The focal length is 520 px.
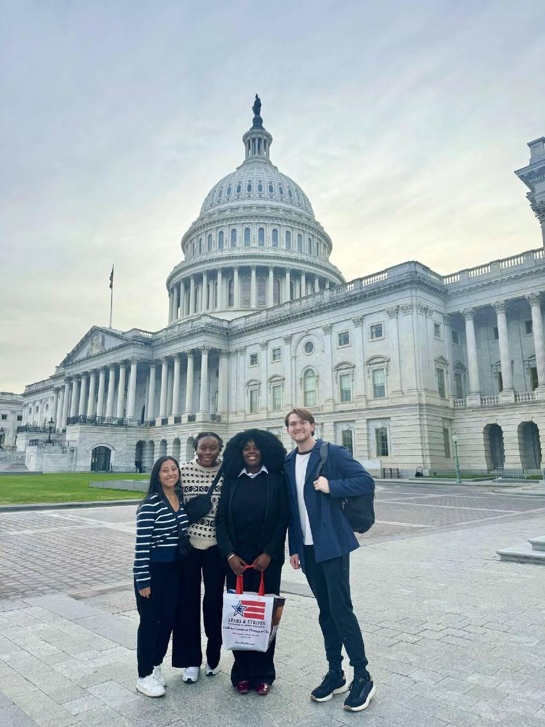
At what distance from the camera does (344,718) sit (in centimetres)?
407

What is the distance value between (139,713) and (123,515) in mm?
15565

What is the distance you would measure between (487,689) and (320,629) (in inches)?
87.7

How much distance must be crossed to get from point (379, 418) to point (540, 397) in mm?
13256

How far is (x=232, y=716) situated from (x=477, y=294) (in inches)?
1895

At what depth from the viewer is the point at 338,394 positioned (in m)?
51.9

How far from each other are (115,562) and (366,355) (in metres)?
41.4

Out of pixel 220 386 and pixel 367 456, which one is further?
pixel 220 386

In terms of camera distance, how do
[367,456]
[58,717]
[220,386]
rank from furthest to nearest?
[220,386], [367,456], [58,717]

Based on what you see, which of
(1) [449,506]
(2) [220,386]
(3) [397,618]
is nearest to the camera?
(3) [397,618]

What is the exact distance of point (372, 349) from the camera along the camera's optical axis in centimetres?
4938

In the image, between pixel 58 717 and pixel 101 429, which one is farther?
pixel 101 429

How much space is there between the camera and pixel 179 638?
4895 millimetres

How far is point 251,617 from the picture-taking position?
14.8 feet

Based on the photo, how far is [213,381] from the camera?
6888 cm

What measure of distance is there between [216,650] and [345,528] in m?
1.72

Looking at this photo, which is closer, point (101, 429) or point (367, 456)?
point (367, 456)

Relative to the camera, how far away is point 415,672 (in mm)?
4867

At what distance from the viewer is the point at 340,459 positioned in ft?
16.3

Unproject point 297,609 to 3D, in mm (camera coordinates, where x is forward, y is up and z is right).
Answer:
(7121, -3365, 347)

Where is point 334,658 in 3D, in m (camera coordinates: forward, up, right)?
(4.61, -2.61, 0.55)

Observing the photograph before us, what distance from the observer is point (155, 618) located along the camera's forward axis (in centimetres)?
471

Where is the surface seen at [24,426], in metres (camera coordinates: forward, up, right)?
(79.75, -9.68, -37.98)
